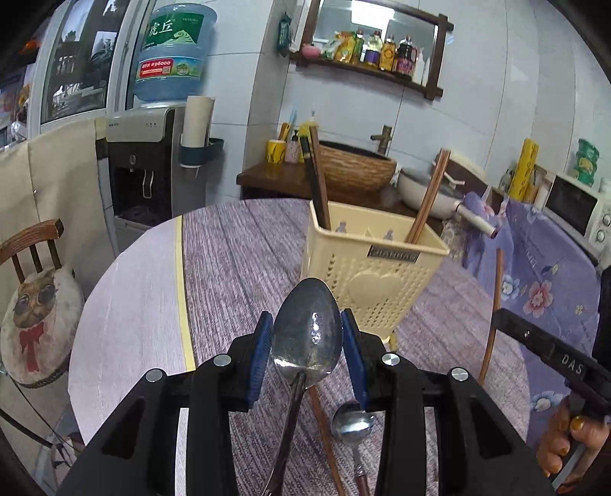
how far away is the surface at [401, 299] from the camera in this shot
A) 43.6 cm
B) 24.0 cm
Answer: B
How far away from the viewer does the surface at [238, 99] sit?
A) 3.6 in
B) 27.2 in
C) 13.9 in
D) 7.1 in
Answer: B
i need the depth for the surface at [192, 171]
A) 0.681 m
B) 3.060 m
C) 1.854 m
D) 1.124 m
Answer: A
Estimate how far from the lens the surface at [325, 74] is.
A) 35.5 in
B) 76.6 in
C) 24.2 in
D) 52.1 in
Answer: A
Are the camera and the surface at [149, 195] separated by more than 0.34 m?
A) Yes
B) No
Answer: A
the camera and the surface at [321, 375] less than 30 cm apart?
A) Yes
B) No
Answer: A
